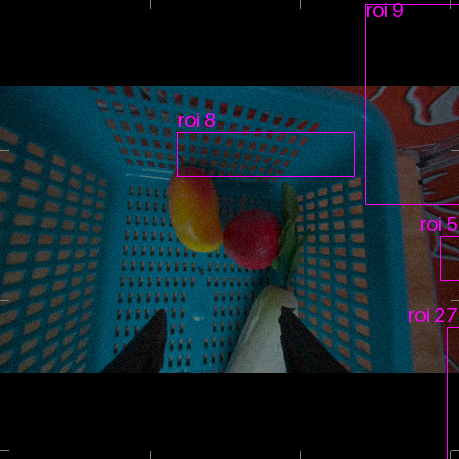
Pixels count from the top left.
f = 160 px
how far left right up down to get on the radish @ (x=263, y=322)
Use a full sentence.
Lining up the fingers on the radish @ (x=263, y=322) means moving them 3.7 centimetres to the right and 5.1 centimetres down.
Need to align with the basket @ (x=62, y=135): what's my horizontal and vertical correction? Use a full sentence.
Depth aside, aligning with the basket @ (x=62, y=135) needs a move of 11.4 centimetres to the left and 8.9 centimetres up.
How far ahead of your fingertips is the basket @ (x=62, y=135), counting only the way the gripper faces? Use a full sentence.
Projected onto the approach axis, the distance from the fingertips to the basket @ (x=62, y=135) comes to 6.9 centimetres.
